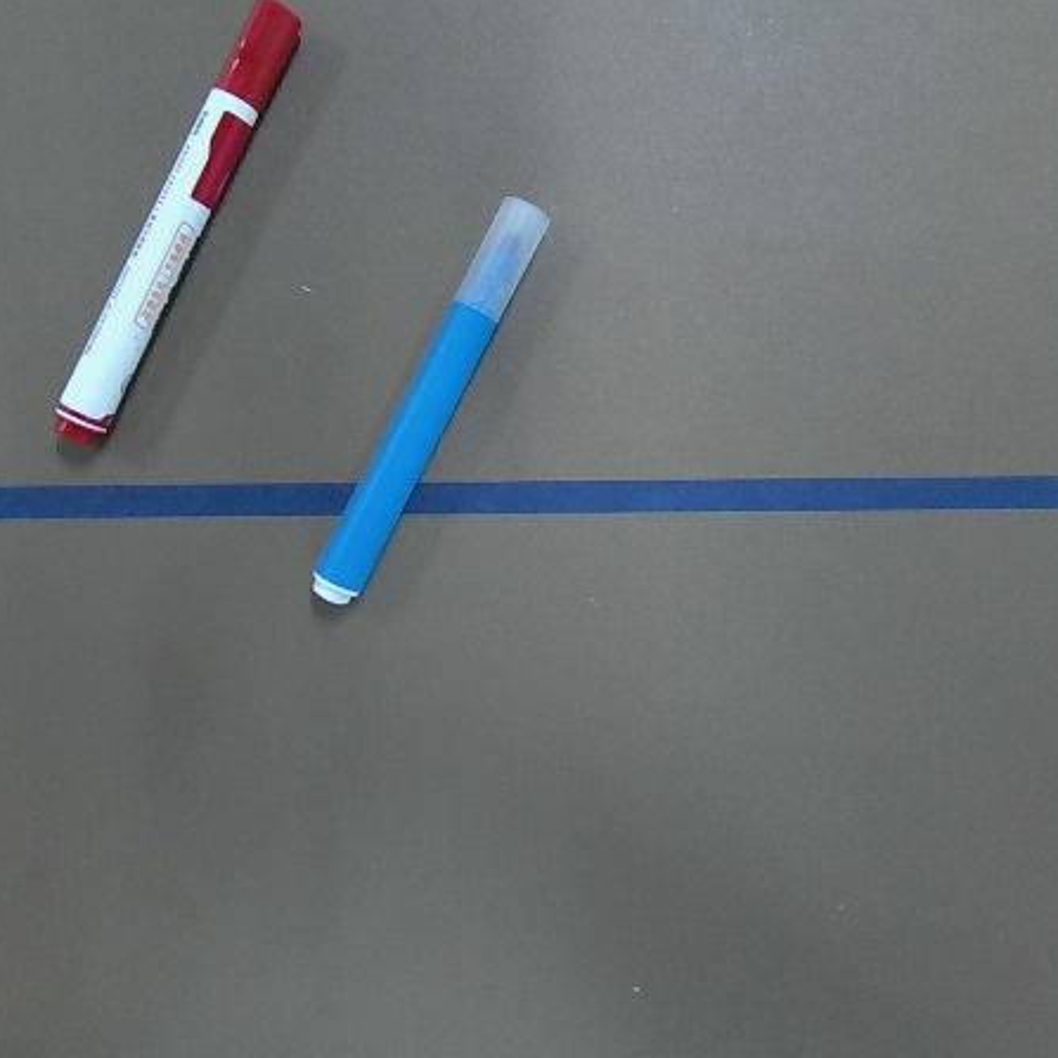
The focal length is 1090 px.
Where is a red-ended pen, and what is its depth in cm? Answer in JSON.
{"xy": [252, 69], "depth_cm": 32.5}
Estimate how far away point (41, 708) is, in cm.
33.8
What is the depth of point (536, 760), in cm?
33.8
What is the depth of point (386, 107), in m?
0.336
